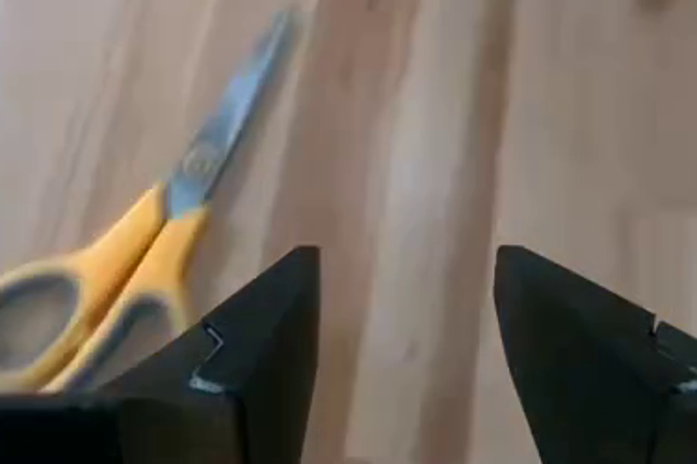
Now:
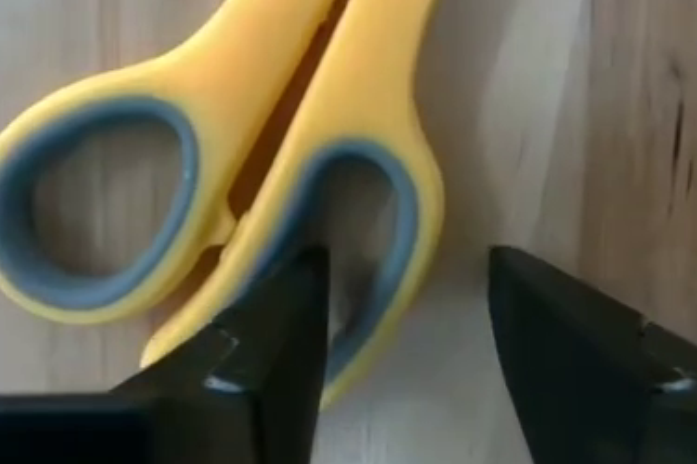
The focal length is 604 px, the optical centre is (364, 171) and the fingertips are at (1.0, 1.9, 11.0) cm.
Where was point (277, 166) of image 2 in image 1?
[114, 306]
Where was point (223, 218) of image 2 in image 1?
[81, 333]
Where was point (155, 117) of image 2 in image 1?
[62, 280]
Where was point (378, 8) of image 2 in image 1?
[166, 245]
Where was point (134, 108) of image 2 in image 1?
[50, 279]
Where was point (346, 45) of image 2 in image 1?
[149, 260]
